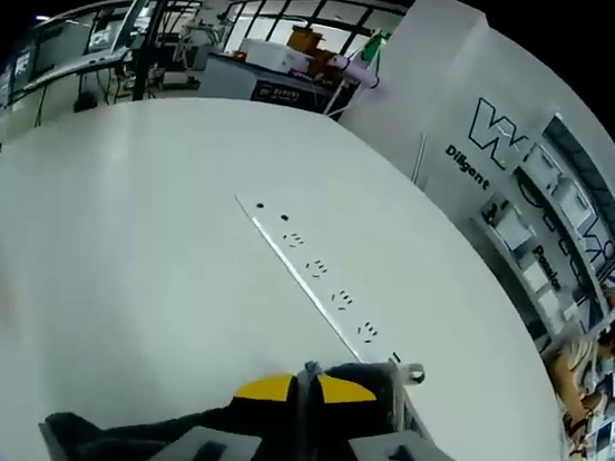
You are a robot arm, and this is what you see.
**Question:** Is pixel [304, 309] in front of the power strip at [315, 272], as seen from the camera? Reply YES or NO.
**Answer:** YES

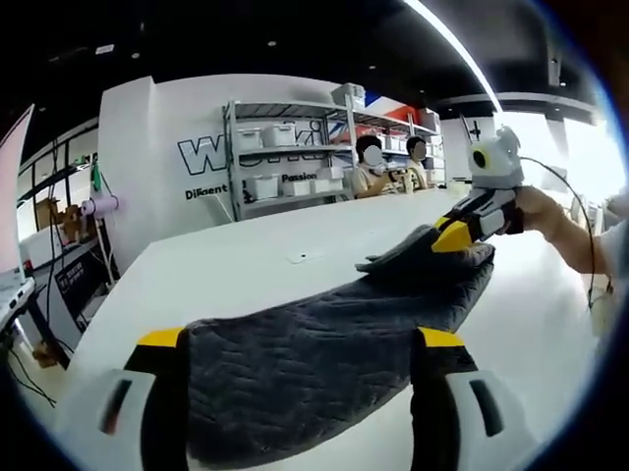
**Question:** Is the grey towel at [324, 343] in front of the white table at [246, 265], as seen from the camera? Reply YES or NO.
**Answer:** YES

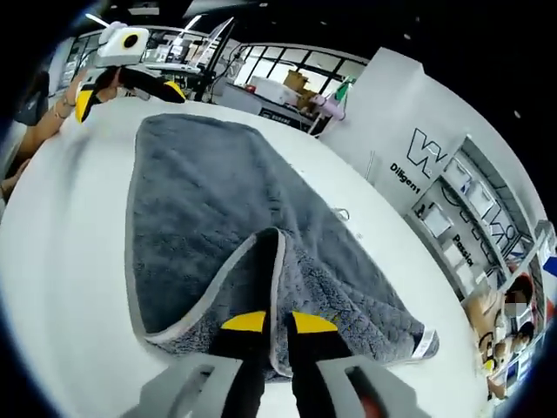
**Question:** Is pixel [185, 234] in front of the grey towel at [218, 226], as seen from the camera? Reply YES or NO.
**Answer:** YES

